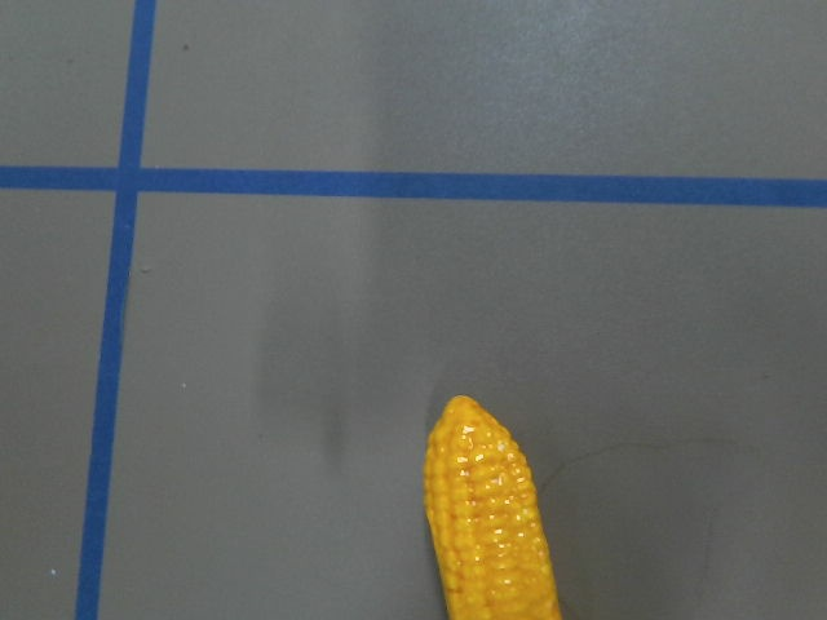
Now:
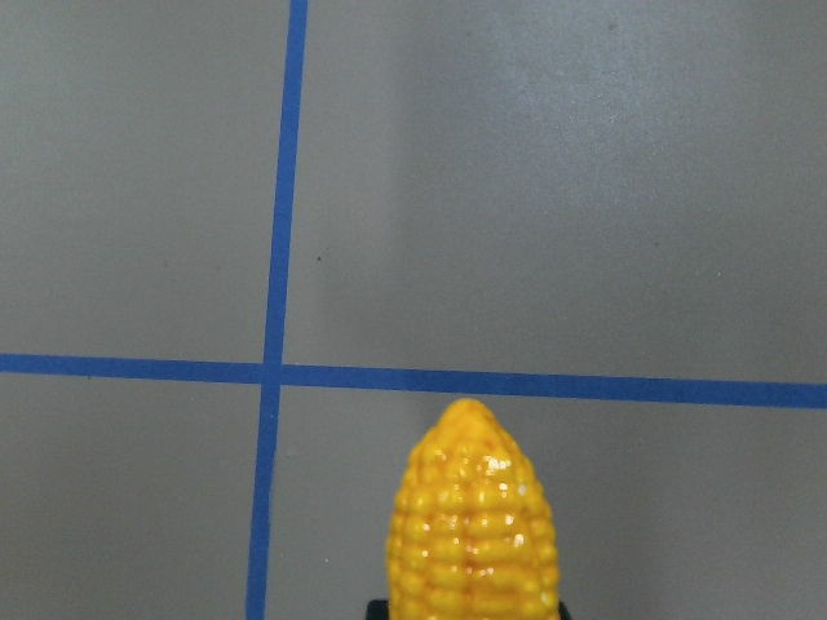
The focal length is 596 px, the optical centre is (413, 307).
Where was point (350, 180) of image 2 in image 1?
out of view
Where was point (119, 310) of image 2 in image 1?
out of view
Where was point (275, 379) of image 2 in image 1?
[132, 184]
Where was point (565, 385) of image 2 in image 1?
[456, 185]
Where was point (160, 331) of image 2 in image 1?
[2, 133]
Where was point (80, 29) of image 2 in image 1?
out of view
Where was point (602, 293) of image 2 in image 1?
[501, 82]
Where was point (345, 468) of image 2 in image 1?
[209, 282]
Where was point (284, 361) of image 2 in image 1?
[143, 164]
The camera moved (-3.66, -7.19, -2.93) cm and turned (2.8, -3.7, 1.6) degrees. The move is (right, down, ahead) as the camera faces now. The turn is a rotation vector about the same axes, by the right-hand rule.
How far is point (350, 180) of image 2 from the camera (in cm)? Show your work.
Match in image 1: out of view, so can't triangulate
Depth by eye: about 29.5 cm
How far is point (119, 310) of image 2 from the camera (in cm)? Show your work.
Match in image 1: out of view, so can't triangulate
Depth by eye: about 31.4 cm
